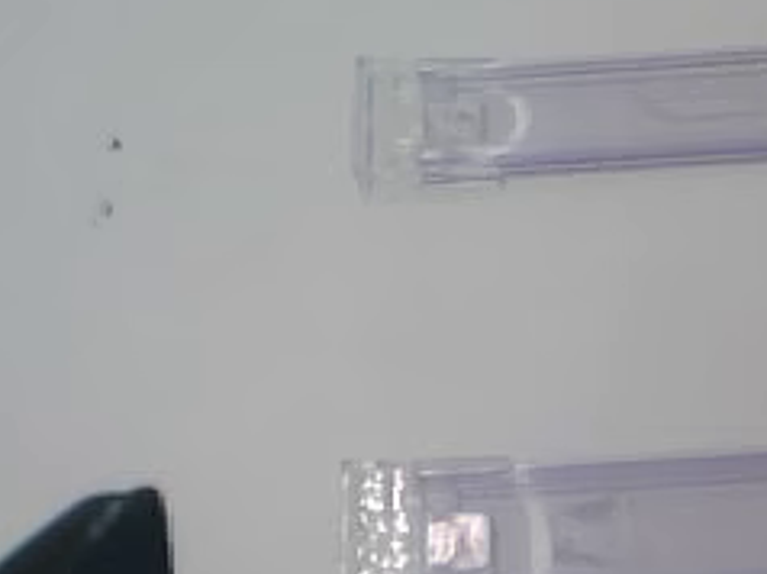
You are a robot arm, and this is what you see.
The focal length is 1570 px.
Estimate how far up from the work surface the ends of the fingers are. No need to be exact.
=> The tips are 20cm up.
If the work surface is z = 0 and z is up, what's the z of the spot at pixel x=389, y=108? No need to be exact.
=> Its height is 0cm.
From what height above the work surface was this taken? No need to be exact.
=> The camera is at 31cm.
